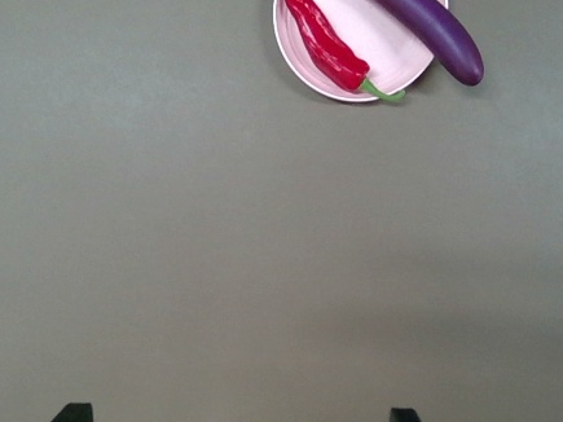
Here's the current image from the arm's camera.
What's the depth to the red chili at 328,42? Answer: 59.2cm.
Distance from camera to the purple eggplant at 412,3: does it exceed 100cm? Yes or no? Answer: No.
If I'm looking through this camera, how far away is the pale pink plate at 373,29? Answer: 61.4cm.
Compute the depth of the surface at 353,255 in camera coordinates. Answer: 64.3cm.
